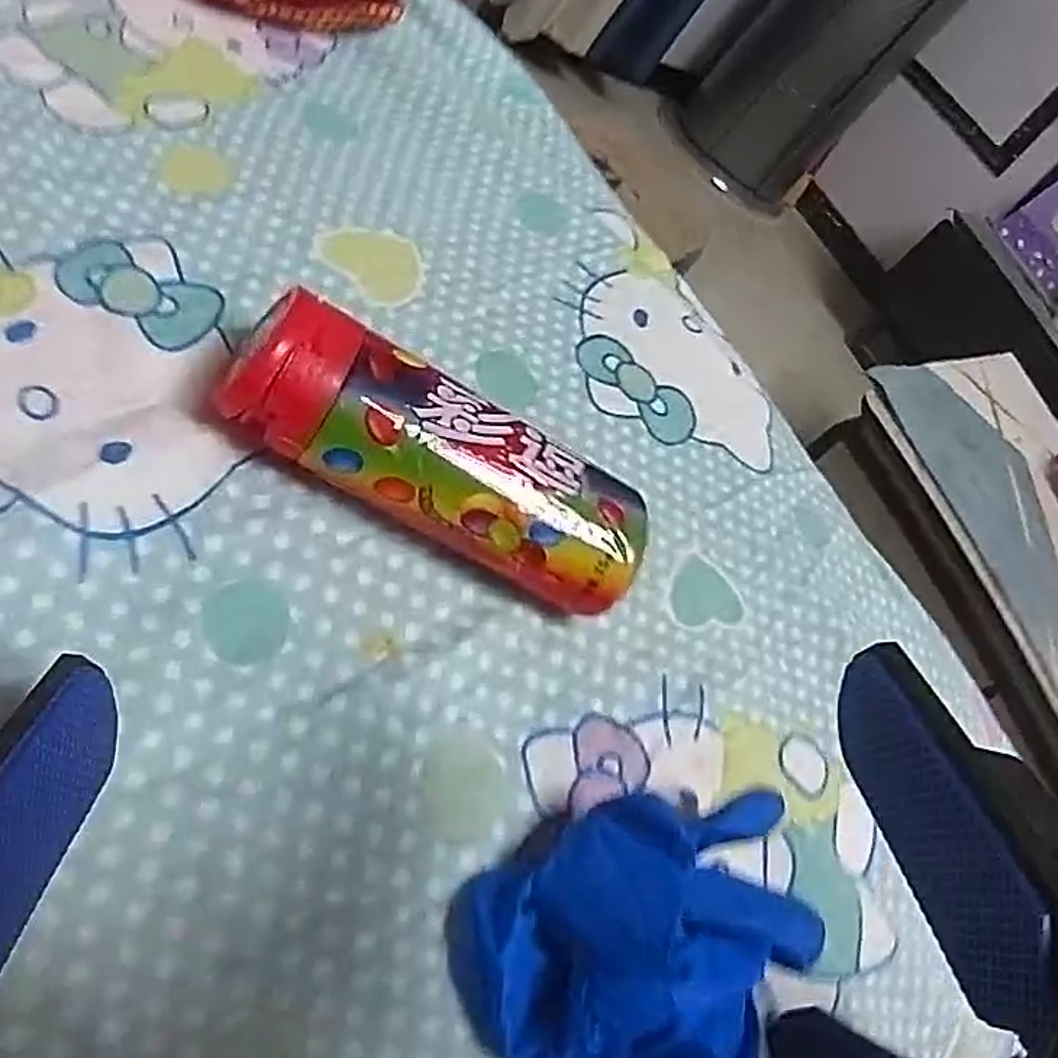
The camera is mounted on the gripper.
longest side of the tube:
97 millimetres
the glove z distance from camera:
137 millimetres
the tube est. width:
33 millimetres
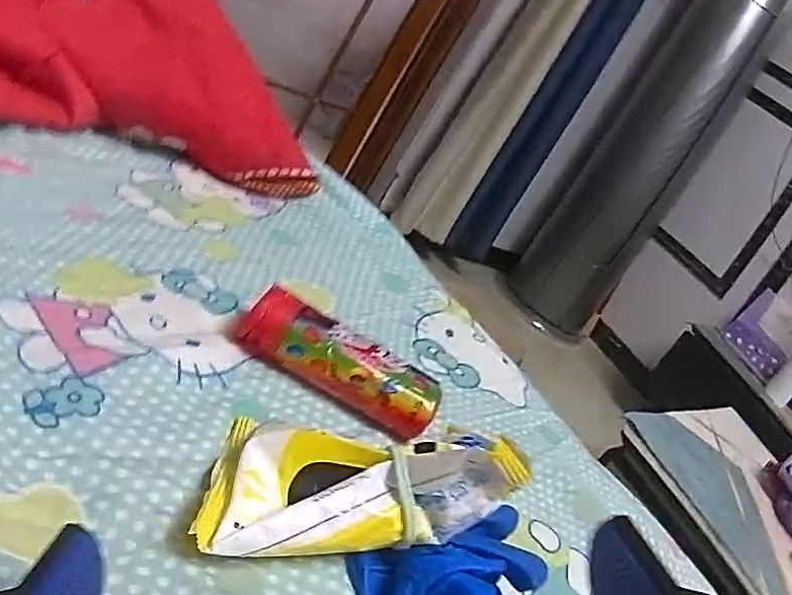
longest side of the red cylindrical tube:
95 millimetres
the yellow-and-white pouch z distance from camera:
197 millimetres
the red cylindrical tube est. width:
31 millimetres
